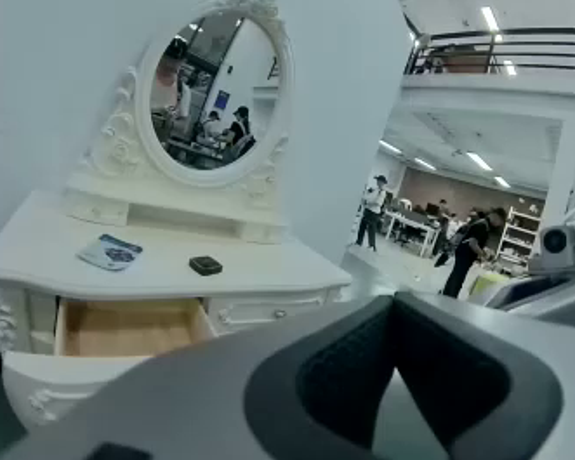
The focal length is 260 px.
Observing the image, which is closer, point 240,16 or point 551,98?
point 240,16

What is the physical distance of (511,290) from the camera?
0.135 m

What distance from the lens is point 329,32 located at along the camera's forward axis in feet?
3.067

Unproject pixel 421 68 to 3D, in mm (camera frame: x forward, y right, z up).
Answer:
(2890, 1763, 2271)

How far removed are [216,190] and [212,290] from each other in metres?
0.441

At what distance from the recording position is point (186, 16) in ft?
2.278

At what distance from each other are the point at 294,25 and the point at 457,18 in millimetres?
5437

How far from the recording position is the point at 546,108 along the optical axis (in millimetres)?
1519

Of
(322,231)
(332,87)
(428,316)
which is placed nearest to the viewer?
(428,316)

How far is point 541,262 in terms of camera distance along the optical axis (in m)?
0.132

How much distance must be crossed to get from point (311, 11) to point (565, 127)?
8.446 ft

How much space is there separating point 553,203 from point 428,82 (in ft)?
7.077

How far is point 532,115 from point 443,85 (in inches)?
46.01

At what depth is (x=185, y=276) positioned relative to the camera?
67.0cm

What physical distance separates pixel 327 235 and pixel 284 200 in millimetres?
355

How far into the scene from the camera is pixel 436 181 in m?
4.987

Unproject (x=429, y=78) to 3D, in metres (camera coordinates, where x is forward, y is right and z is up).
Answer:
(2.615, 1.713, 1.913)

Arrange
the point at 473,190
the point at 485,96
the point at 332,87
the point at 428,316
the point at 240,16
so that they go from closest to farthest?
the point at 428,316
the point at 240,16
the point at 332,87
the point at 485,96
the point at 473,190

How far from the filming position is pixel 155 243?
0.775 m

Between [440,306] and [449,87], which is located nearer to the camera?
[440,306]

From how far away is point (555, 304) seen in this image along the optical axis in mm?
82

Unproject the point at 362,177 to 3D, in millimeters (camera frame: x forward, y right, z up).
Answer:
(1404, 402, 283)

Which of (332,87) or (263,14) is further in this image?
(332,87)
